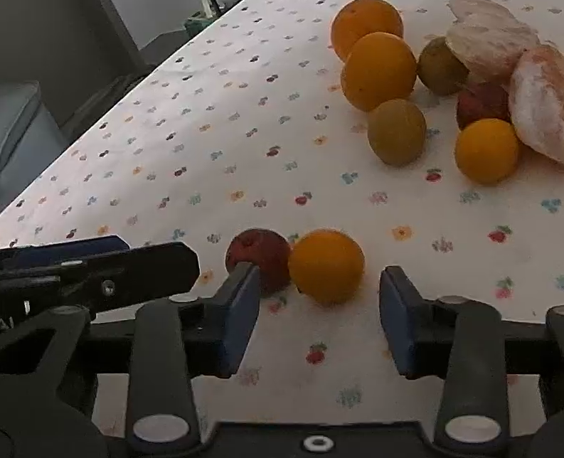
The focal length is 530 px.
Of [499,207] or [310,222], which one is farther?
[310,222]

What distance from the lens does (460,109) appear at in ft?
0.687

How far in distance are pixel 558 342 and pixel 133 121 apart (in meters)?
0.345

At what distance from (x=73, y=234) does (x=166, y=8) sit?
2.630 meters

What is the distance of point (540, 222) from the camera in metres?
0.169

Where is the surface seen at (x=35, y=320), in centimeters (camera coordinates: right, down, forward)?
(-4.5, 1.8, 9.0)

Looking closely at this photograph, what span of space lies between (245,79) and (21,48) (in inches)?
95.66

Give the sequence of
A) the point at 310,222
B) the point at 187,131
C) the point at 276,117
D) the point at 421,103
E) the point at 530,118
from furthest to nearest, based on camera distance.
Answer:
the point at 187,131
the point at 276,117
the point at 421,103
the point at 310,222
the point at 530,118

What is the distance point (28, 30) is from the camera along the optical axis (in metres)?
2.282

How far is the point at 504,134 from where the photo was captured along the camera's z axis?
0.183 metres

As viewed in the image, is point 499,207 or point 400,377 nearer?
point 400,377

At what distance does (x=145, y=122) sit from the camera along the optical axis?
1.184ft

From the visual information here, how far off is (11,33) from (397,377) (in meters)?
2.655

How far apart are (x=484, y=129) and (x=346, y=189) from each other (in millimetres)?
66

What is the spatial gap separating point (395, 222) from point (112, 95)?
104.28 inches

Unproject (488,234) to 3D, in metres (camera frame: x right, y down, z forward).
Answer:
(0.072, 0.003, 0.177)

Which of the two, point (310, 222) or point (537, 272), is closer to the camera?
point (537, 272)

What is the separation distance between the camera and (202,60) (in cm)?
40.5

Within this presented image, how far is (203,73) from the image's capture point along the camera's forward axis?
0.383m

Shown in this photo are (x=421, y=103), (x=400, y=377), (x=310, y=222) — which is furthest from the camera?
(x=421, y=103)

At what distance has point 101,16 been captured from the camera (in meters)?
2.509

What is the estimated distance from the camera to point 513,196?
0.183 m

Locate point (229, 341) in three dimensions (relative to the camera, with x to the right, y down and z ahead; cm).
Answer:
(-1.0, 2.2, 10.0)
